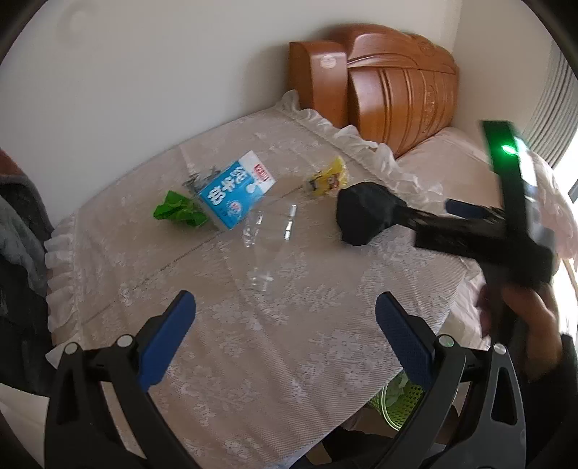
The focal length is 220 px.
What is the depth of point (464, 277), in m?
0.270
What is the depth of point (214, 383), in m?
0.203
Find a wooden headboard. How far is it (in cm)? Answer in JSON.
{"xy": [390, 83], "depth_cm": 56.1}
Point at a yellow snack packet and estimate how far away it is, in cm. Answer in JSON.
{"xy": [327, 179], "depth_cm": 33.2}
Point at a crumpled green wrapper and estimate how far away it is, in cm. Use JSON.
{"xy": [179, 211], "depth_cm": 29.8}
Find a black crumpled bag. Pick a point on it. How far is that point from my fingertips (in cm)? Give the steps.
Where the fingertips would meet: pixel (284, 293), depth ≈ 13.1 cm
Black crumpled bag: pixel (365, 213), depth ≈ 28.3 cm
Ahead = object depth - fingertip depth = 28.3 - 13.1 = 15.2 cm
Right of the fingertips ≈ 10.7 cm
Down from the fingertips ≈ -6.4 cm
Total distance = √(ahead² + right² + down²) = √(15.2² + 10.7² + (-6.4)²) = 19.7 cm
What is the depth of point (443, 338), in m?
0.064
